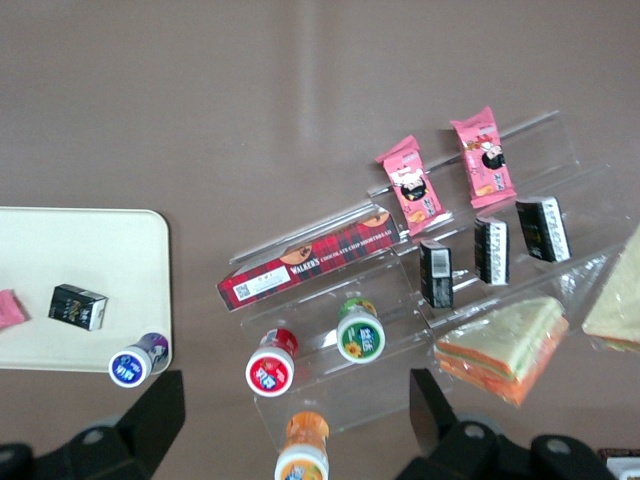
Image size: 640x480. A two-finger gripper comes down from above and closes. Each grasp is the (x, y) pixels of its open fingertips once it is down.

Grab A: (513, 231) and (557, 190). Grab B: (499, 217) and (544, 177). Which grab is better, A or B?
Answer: A

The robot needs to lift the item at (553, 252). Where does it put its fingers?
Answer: [[539, 192], [542, 265]]

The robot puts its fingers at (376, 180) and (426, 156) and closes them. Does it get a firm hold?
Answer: Yes

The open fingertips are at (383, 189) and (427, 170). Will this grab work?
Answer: Yes

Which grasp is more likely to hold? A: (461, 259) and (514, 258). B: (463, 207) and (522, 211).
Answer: A

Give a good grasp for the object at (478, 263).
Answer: [[456, 254], [519, 245]]

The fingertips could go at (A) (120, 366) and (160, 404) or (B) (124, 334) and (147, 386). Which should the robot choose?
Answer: B

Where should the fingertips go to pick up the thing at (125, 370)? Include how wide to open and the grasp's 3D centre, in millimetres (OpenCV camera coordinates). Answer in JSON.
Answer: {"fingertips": [[122, 340], [155, 378]], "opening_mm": 75, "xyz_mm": [-276, 178, 571]}

